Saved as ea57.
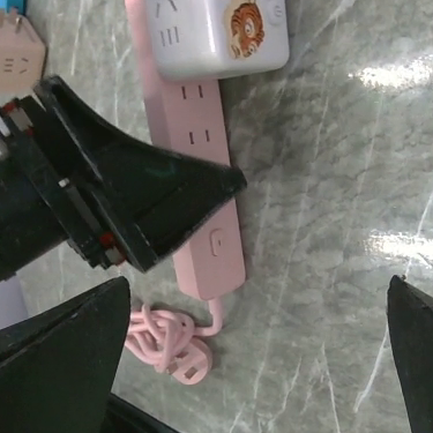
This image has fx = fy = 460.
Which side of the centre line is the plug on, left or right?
left
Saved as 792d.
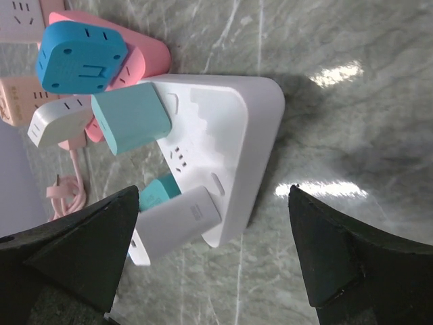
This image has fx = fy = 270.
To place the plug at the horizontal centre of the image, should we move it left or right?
right
